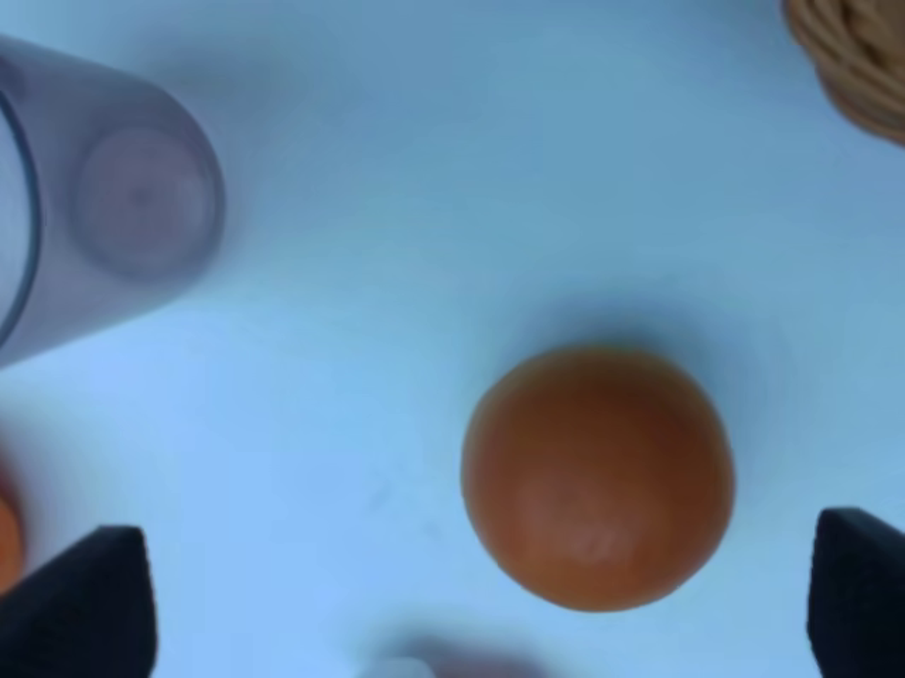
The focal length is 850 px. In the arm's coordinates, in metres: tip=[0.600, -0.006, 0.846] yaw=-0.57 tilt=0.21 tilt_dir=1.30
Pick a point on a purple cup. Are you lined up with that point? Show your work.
Purple cup: at (99, 198)
Going straight down, the gripper lands at: (490, 407)
Error right in the image ≈ -0.071 m
Error up in the image ≈ 0.050 m
Image right, in the arm's axes = (cos(yaw), sin(yaw)) = (cos(-0.57), sin(-0.57)) = (0.842, -0.540)
Image up, in the arm's axes = (-sin(yaw), cos(yaw)) = (0.540, 0.842)
Move = error right · image right + error up · image up = -0.071 · (0.842, -0.540) + 0.050 · (0.540, 0.842) = (-0.033, 0.080) m
Target = tip + move = (0.600, -0.006) + (-0.033, 0.080) = (0.567, 0.074) m
Distance to move = √((-0.033)² + 0.080²) = 0.087 m
Lined up (within 0.02 m)? 0.087 ≥ 0.02, so no
